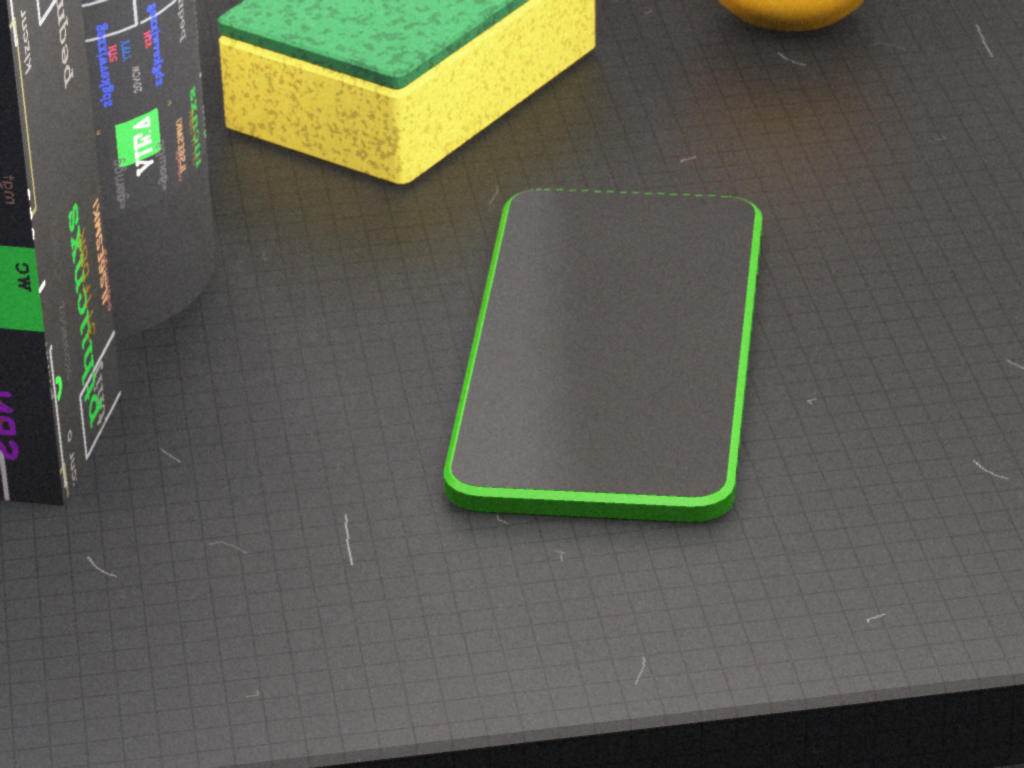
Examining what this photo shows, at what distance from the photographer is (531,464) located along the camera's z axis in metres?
0.923

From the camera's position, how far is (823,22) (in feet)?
3.703

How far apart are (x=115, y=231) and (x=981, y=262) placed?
255 millimetres

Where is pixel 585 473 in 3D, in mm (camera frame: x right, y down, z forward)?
(20, 24, 919)

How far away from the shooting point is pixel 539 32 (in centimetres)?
110.2

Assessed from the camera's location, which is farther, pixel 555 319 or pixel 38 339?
pixel 555 319

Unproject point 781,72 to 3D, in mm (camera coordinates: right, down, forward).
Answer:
(88, -101, 1121)

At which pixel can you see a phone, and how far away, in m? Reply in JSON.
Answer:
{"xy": [609, 358], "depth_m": 0.966}

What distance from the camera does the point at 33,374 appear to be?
90.2 centimetres

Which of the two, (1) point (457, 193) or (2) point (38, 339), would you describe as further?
(1) point (457, 193)

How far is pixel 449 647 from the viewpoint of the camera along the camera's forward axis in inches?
34.26

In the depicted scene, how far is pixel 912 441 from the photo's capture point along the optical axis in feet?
3.093

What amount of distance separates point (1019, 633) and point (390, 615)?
0.160 metres

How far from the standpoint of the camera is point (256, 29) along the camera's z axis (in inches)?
42.01

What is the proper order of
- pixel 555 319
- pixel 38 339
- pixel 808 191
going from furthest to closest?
pixel 808 191
pixel 555 319
pixel 38 339

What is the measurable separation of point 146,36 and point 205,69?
0.584 feet

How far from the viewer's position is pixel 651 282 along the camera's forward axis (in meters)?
0.999

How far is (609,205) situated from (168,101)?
14.5cm
